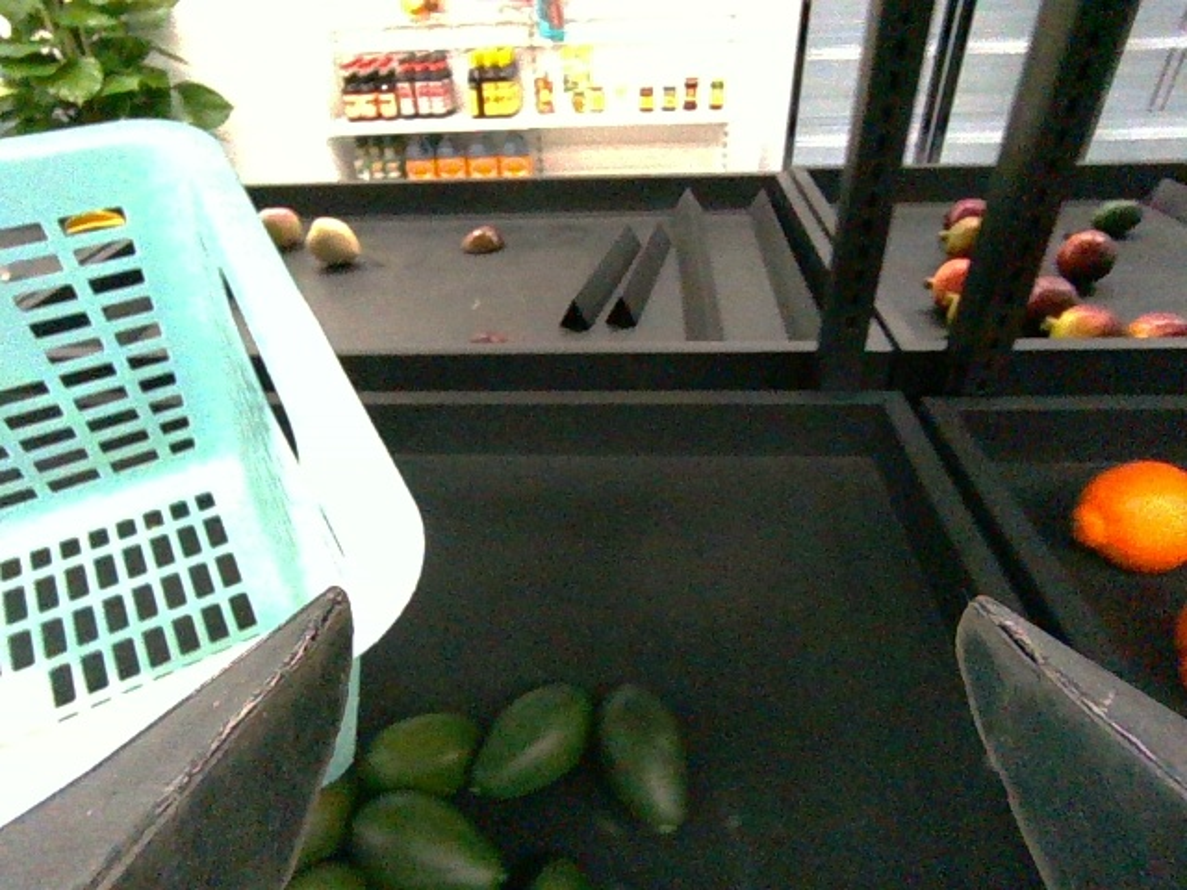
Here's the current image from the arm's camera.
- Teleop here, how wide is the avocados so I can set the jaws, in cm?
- 6 centimetres
